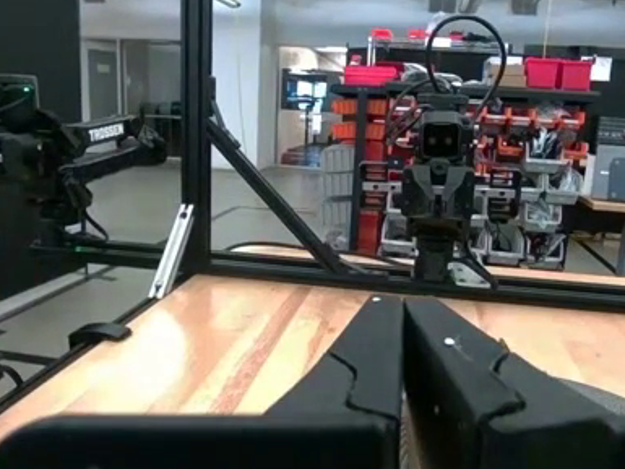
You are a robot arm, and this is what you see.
(1) Please tell me the depth of point x=252, y=137 as seen from the camera. Roughly is fine. Reply in plain English.
Solution: I'd estimate 4.8 metres.
(2) Tell me the distance from the viewpoint to point x=614, y=96. Roughly is fine. Reply in plain English.
Solution: Depth: 3.9 metres.
(3) Along the viewing direction, how far away is point x=176, y=271? Roughly is fine. Reply in plain English.
Solution: Estimated at 0.8 metres.
(4) What's the depth to point x=559, y=247? Roughly is fine. Reply in plain English.
Solution: It's about 2.1 metres away.
